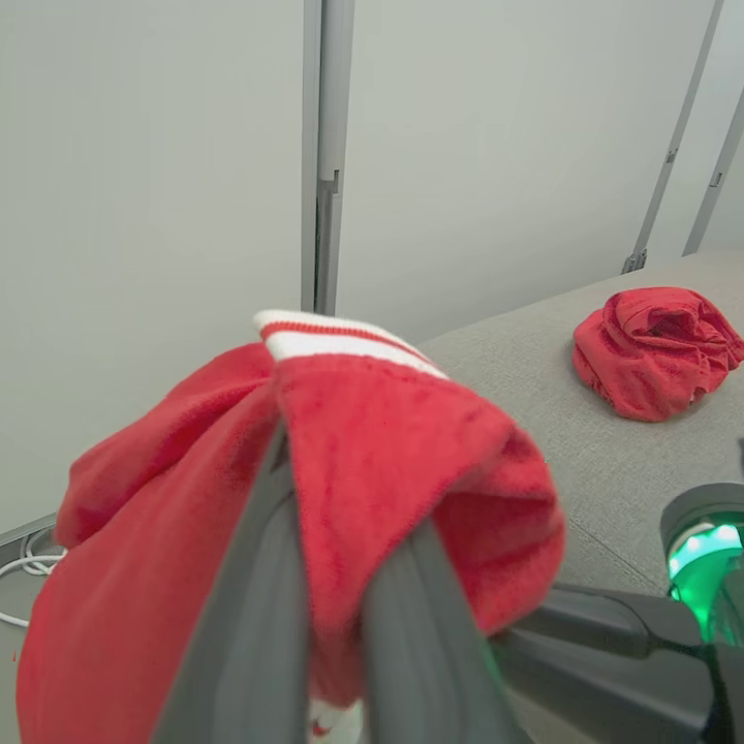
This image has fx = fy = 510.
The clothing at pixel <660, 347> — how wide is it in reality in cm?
13.6 centimeters or so.
